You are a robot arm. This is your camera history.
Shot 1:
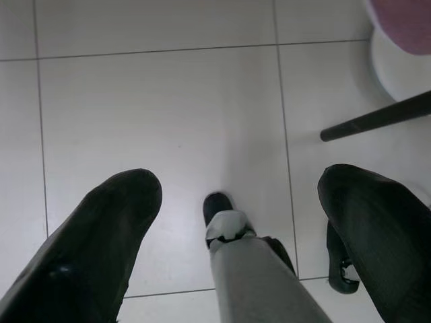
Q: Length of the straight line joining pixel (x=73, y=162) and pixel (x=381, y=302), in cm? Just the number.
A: 64.1
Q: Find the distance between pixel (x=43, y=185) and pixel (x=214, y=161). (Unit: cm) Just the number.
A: 37.8
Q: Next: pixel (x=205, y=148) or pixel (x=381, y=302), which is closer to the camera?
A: pixel (x=381, y=302)
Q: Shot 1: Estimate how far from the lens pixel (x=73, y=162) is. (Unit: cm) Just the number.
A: 59.8
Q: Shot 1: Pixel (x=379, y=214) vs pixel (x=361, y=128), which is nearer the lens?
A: pixel (x=379, y=214)
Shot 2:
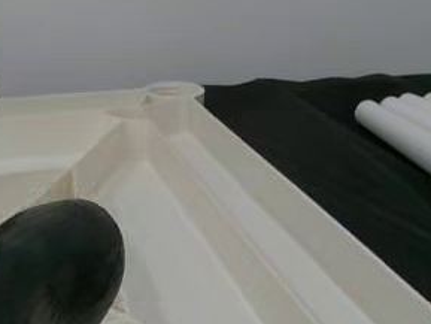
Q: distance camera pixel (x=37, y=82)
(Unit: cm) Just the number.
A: 60.8
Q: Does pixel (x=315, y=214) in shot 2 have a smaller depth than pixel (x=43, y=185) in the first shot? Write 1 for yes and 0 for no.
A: 1
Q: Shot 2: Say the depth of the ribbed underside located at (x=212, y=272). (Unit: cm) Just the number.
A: 30.8
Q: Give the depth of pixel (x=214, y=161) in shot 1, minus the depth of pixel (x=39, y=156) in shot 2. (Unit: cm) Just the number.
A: 17.8
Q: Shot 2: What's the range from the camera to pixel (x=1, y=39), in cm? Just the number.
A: 58.4
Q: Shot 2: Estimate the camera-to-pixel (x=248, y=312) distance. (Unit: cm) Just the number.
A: 27.8
